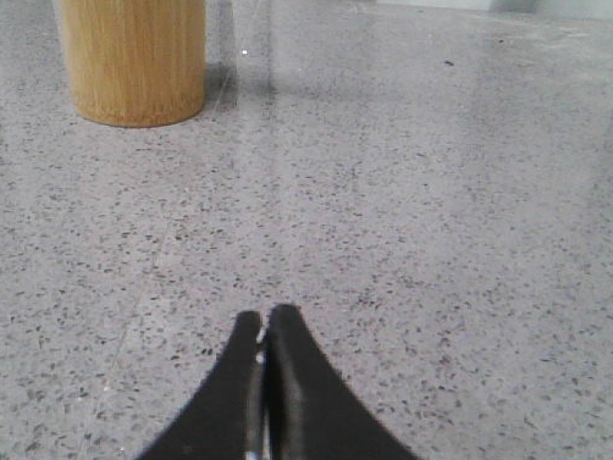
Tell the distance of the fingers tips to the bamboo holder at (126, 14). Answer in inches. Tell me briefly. The distance separating the bamboo holder at (126, 14) from the fingertips is 9.4 inches.
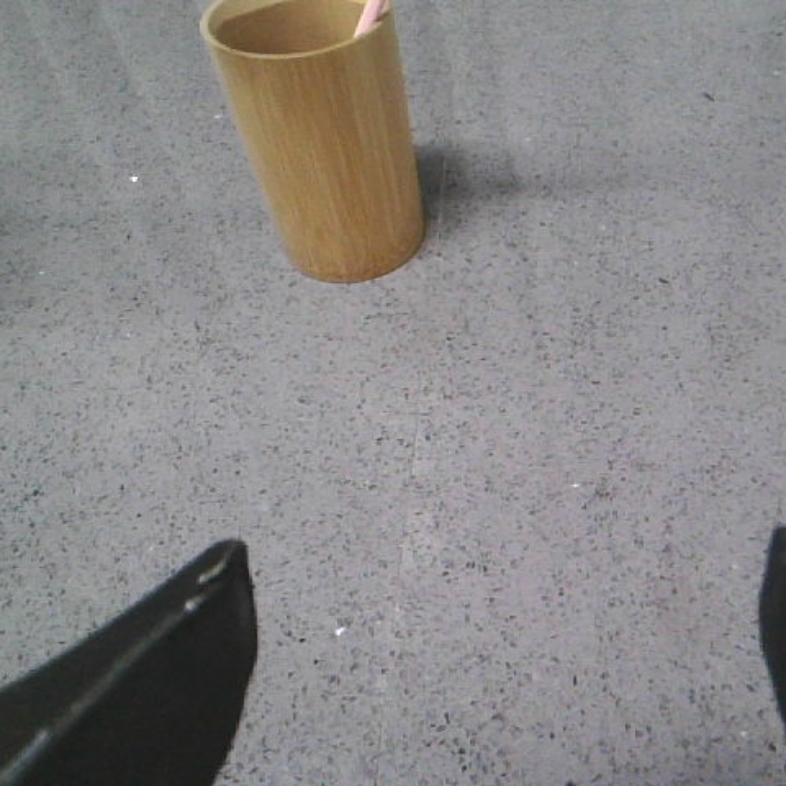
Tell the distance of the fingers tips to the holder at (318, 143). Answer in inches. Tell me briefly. The distance separating the holder at (318, 143) from the fingertips is 11.6 inches.
